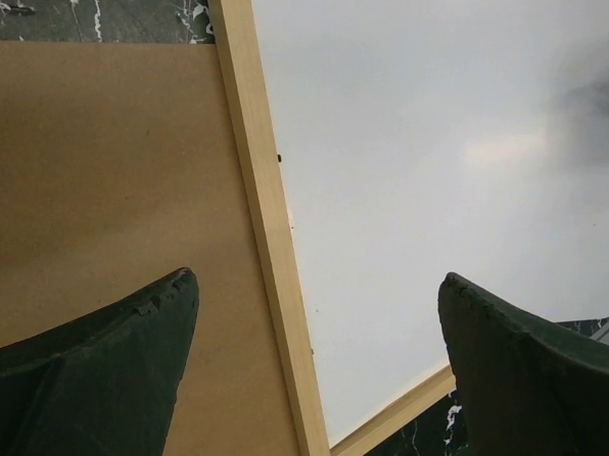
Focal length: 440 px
Depth reading at the surface at (98, 295), in mm? Answer in JSON. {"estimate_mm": 213}
Compared to the surface at (359, 31), how much farther from the lens is the surface at (391, 271), in mm? Answer in JSON. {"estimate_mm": 55}
How far away from the viewer does the surface at (180, 402) sit, in mm? Answer in JSON. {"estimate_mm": 248}
Find the distance between the surface at (484, 419) and the camera. Measure in mm. Answer in JSON. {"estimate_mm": 106}
